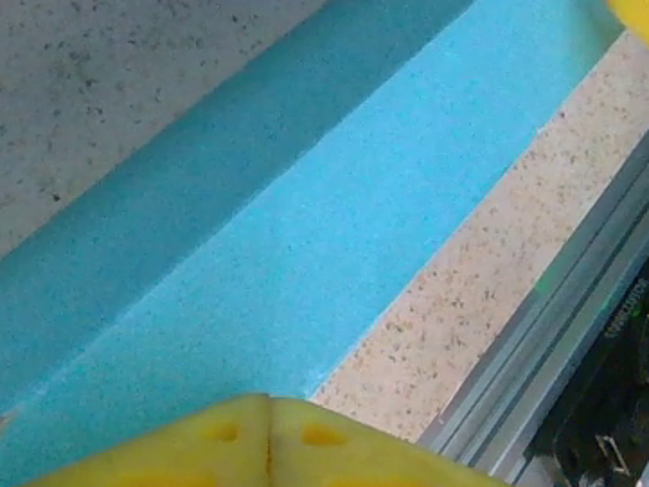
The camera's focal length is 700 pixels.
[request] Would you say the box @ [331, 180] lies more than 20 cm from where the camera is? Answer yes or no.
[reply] No.
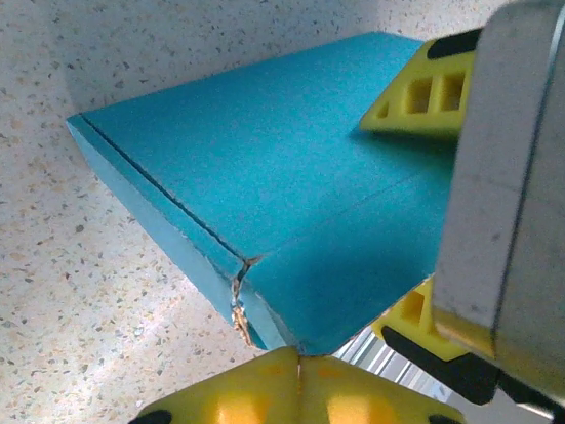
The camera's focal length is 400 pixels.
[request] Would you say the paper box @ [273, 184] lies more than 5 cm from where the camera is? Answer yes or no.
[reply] Yes.
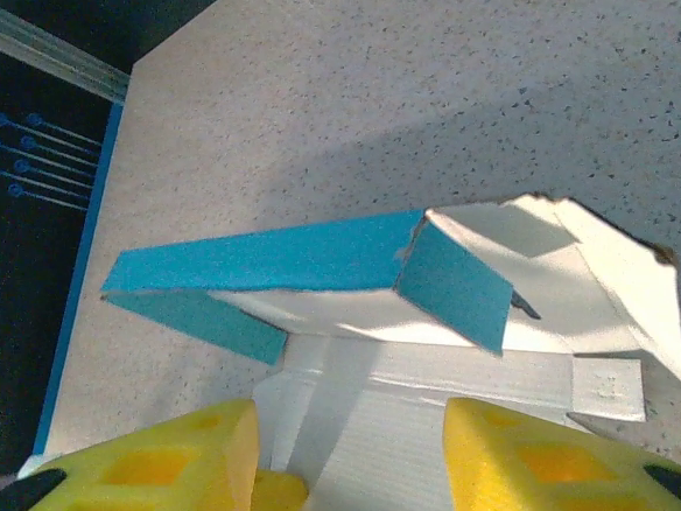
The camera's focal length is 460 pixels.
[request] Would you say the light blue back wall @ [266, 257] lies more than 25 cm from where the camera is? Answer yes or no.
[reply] No.
